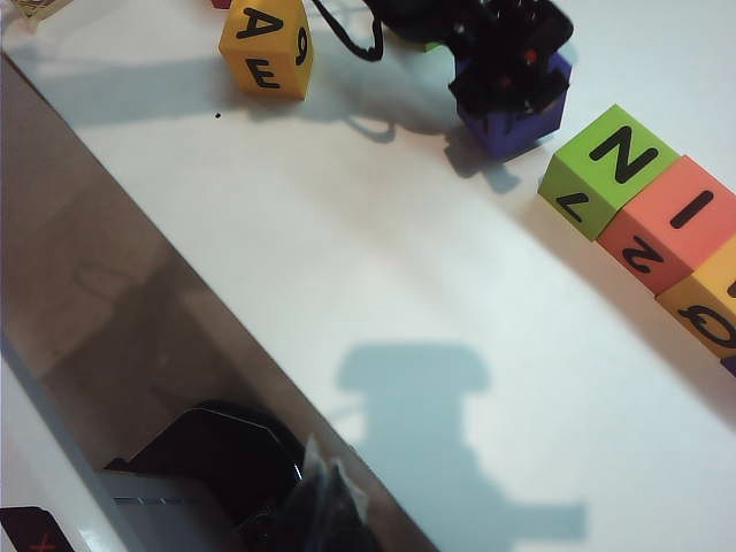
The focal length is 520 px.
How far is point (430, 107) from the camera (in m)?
0.389
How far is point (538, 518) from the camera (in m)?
0.297
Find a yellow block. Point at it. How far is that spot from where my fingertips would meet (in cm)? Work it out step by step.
Where the fingertips would meet: pixel (325, 477), depth ~ 9.6 cm
Yellow block: pixel (267, 39), depth ~ 36.2 cm
Ahead = object depth - fingertip depth = 36.2 - 9.6 = 26.6 cm
Right of the fingertips ~ -6.5 cm
Down from the fingertips ~ -19.9 cm
Straight-line distance = sqrt(ahead**2 + right**2 + down**2) = sqrt(26.6**2 + (-6.5)**2 + (-19.9)**2) = 33.8 cm
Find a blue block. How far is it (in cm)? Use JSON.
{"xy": [504, 135], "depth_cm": 33.8}
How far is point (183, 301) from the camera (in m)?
1.128
